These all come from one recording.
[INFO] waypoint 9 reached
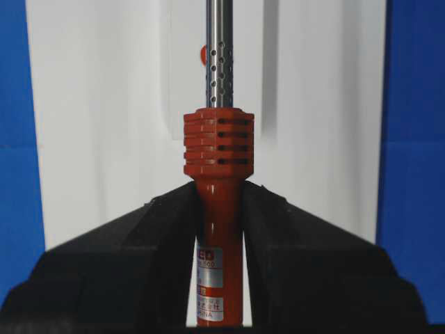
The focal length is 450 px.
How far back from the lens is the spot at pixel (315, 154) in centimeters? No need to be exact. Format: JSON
{"answer_cm": 30}

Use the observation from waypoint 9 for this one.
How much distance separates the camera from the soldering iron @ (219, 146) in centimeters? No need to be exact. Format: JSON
{"answer_cm": 15}

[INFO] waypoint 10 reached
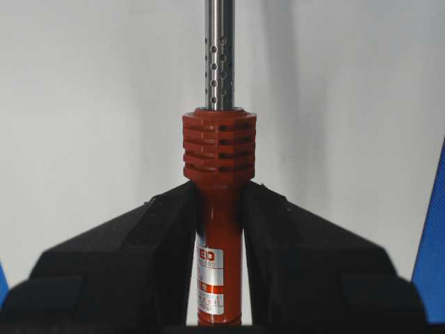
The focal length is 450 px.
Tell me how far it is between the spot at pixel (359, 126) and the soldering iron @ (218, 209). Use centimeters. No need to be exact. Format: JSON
{"answer_cm": 10}

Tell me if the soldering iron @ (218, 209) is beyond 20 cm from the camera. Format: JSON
{"answer": false}

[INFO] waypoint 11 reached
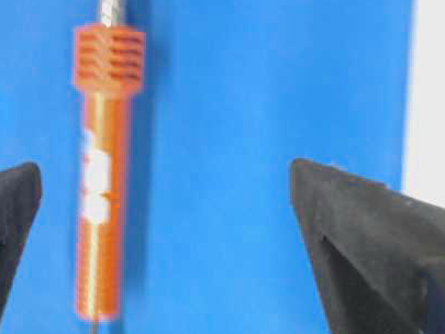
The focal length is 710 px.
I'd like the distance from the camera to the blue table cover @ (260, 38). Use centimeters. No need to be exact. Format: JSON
{"answer_cm": 26}

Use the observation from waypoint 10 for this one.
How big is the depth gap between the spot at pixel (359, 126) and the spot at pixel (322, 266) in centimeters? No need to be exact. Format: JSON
{"answer_cm": 14}

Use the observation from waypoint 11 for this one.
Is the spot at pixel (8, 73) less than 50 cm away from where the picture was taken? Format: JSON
{"answer": true}

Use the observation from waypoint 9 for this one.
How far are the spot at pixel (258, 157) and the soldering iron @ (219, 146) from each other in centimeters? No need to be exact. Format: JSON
{"answer_cm": 15}

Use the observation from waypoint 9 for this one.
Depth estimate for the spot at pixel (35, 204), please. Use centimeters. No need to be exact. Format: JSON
{"answer_cm": 29}

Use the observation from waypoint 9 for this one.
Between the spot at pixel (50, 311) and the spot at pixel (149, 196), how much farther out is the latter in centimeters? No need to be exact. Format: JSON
{"answer_cm": 23}

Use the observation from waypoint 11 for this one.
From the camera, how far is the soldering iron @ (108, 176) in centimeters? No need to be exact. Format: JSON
{"answer_cm": 24}

